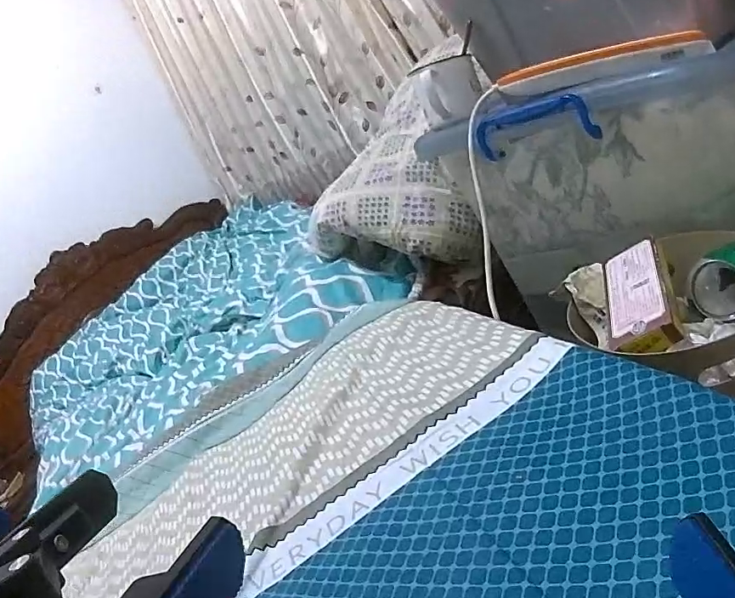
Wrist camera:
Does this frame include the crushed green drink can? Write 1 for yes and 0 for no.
1
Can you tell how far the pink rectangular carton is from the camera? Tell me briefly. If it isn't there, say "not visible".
Close to 0.393 m.
